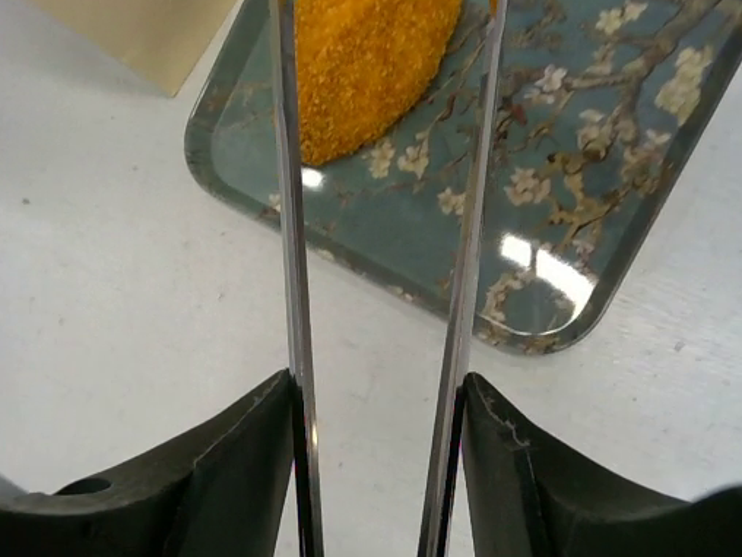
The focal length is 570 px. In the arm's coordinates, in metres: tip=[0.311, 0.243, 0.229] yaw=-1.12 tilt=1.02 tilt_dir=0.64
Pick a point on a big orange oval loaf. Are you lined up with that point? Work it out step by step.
Big orange oval loaf: at (376, 22)
Where the gripper would land if lowered straight down: (493, 384)
Offset right in the image ≈ -0.052 m
Offset up in the image ≈ 0.198 m
Image right, in the arm's axes = (cos(yaw), sin(yaw)) = (cos(-1.12), sin(-1.12)) = (0.436, -0.900)
Image up, in the arm's axes = (-sin(yaw), cos(yaw)) = (0.900, 0.436)
Move = offset right × image right + offset up × image up = -0.052 × (0.436, -0.900) + 0.198 × (0.900, 0.436) = (0.156, 0.133) m
Goal = tip + move = (0.311, 0.243) + (0.156, 0.133) = (0.467, 0.376) m
Length of the move = √(0.156² + 0.133²) = 0.205 m
Lined up (within 0.02 m)? 0.205 ≥ 0.02, so no
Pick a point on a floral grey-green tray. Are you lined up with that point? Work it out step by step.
Floral grey-green tray: at (622, 54)
Where the gripper would land if lowered straight down: (493, 384)
Offset right in the image ≈ 0.080 m
Offset up in the image ≈ 0.193 m
Image right, in the arm's axes = (cos(yaw), sin(yaw)) = (cos(-1.12), sin(-1.12)) = (0.436, -0.900)
Image up, in the arm's axes = (-sin(yaw), cos(yaw)) = (0.900, 0.436)
Move = offset right × image right + offset up × image up = 0.080 × (0.436, -0.900) + 0.193 × (0.900, 0.436) = (0.209, 0.012) m
Goal = tip + move = (0.311, 0.243) + (0.209, 0.012) = (0.520, 0.255) m
Length of the move = √(0.209² + 0.012²) = 0.209 m
Lined up (within 0.02 m)? 0.209 ≥ 0.02, so no
